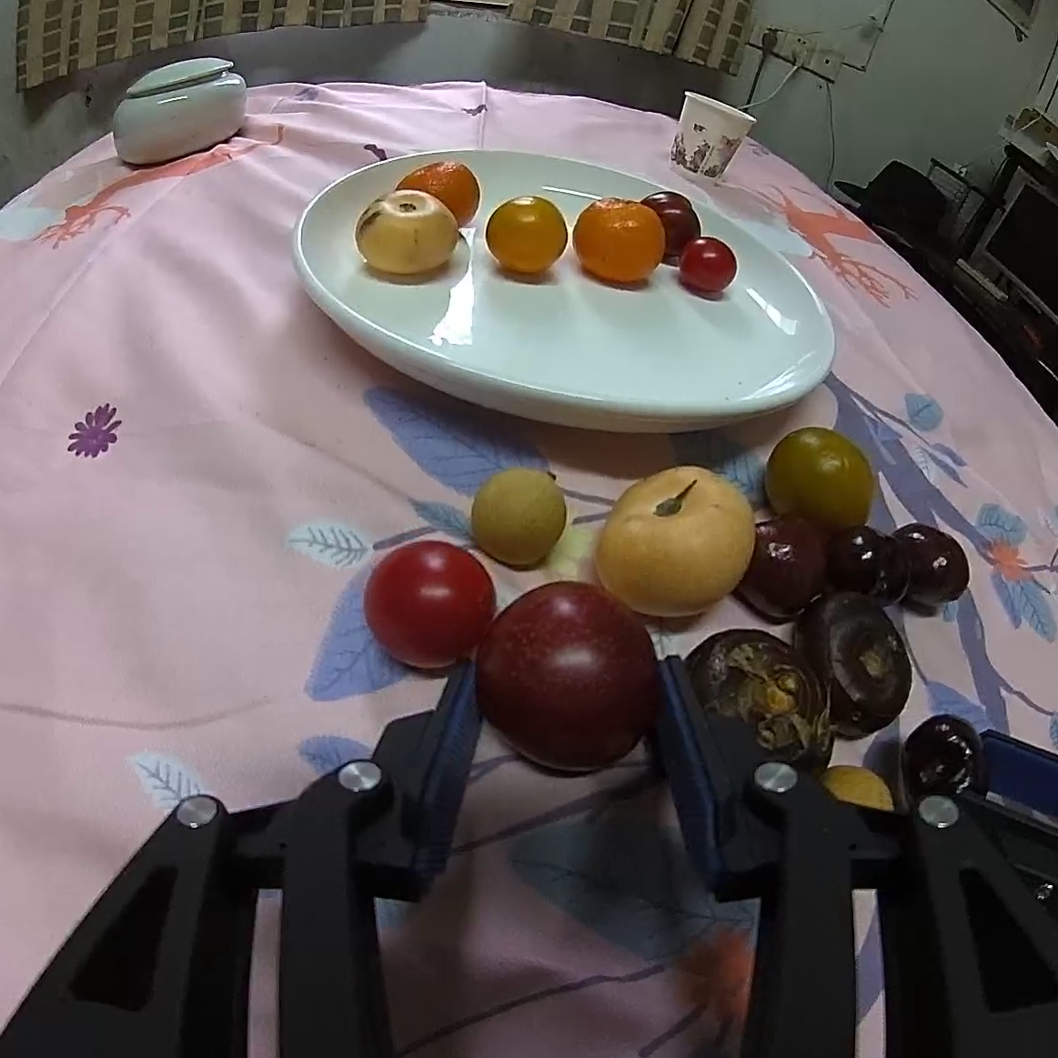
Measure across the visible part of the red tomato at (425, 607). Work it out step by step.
Real span ≈ 3.0 cm
Opposite edges: (394, 658), (461, 550)
Span in the image = √((461 − 394)² + (658 − 550)²) = 127 px
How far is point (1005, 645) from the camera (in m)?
0.179
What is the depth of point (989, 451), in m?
0.267
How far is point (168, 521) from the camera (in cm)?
13.8
